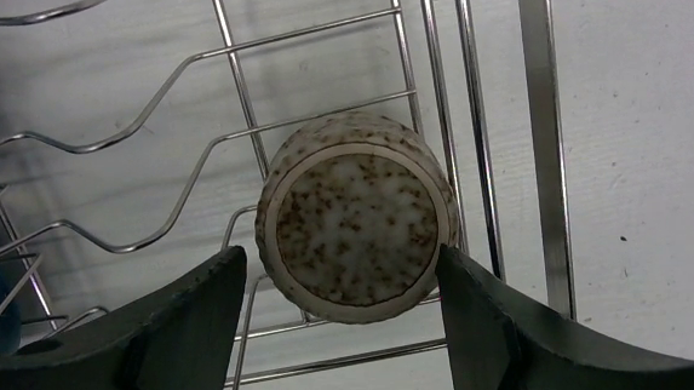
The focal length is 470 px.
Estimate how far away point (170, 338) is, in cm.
9.3
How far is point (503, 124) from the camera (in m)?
0.204
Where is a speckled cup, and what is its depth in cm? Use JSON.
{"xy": [357, 213], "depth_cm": 14.5}
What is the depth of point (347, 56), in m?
0.194
